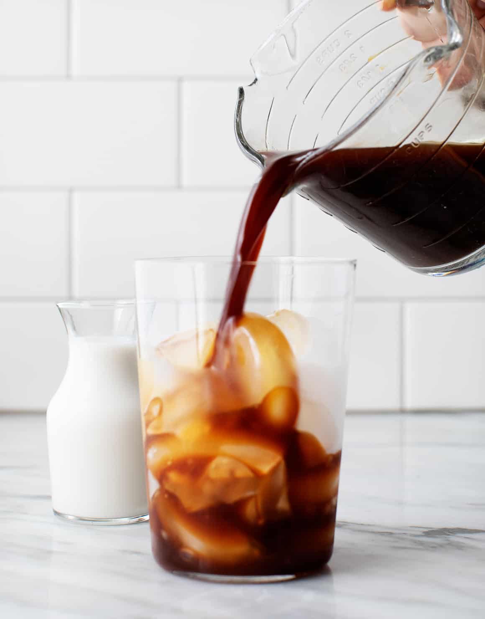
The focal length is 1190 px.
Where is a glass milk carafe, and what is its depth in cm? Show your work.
Pixel: (97, 418)
Opposite edges: (97, 522), (99, 303)
Apparent size = √((99 - 97)² + (522 - 303)²) = 219 px
True size ≈ 10.3 cm
Depth = focal length · true size / apparent size = 1190 · 10.3 / 219 = 56.0 cm
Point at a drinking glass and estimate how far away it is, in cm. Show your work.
Pixel: (244, 413)
Opposite edges: (239, 579), (247, 265)
Apparent size = √((247 - 239)² + (579 - 265)²) = 314 px
True size ≈ 12.4 cm
Depth = focal length · true size / apparent size = 1190 · 12.4 / 314 = 47.0 cm
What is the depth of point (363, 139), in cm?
50.1
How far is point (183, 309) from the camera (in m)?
0.469
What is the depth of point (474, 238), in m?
0.551
